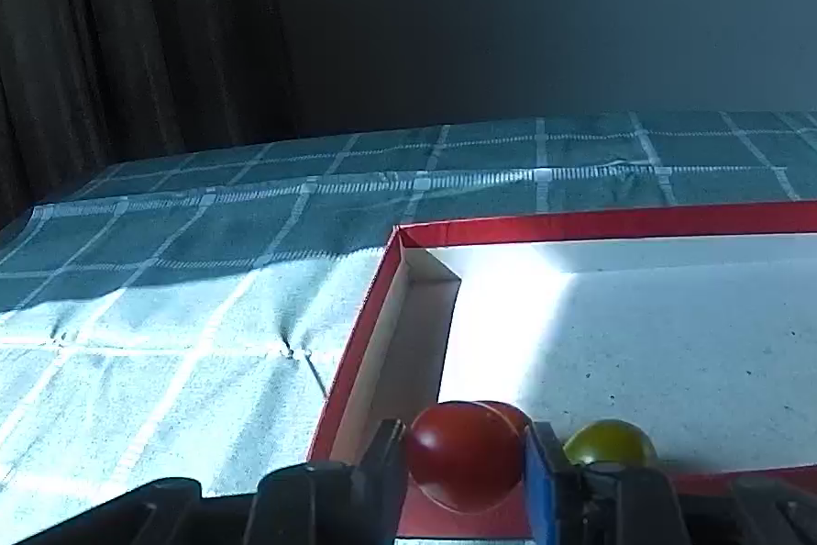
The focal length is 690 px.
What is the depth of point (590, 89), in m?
1.17
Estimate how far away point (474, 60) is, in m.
1.22
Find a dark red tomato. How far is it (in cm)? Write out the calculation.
Location: (465, 455)
Opposite edges: (465, 402), (465, 512)
Apparent span = 512 − 402 = 110 px
Actual span ≈ 2.4 cm
Depth = focal length × actual span / apparent span = 690 × 2.4 / 110 = 15.1 cm
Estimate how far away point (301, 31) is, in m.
1.29
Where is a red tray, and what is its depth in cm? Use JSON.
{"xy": [671, 226], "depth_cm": 36.9}
